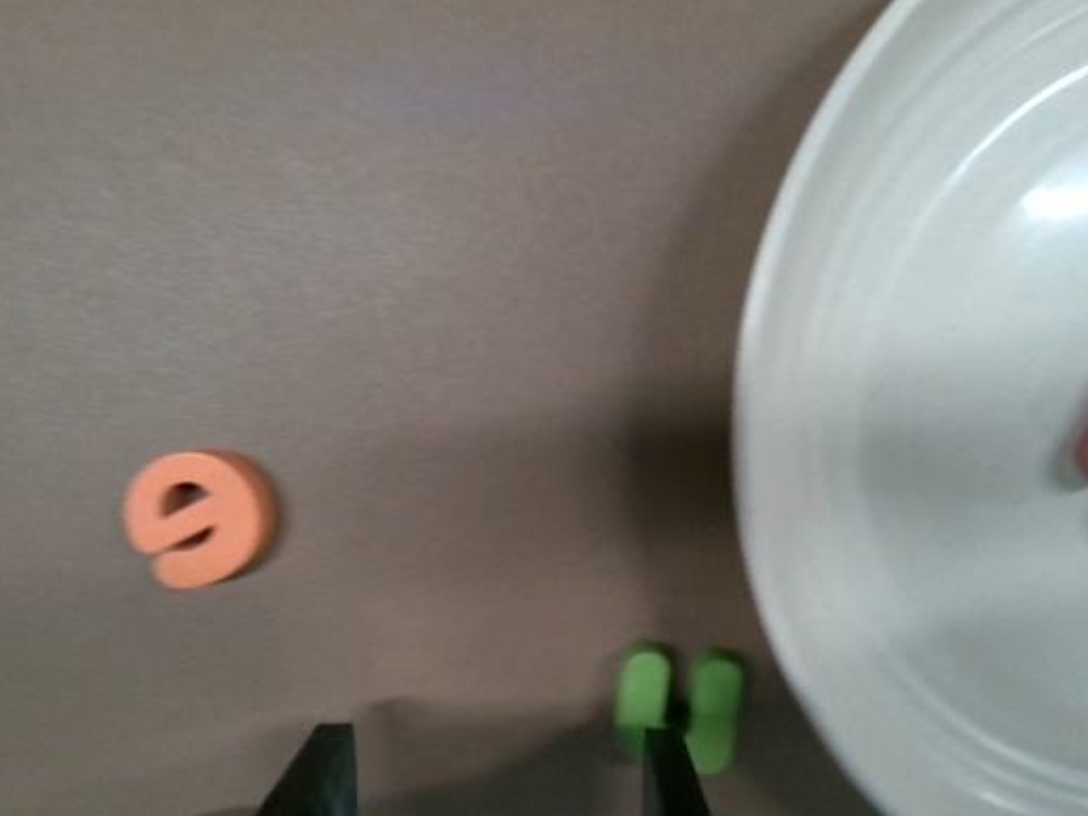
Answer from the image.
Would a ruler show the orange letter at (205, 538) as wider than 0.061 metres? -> No.
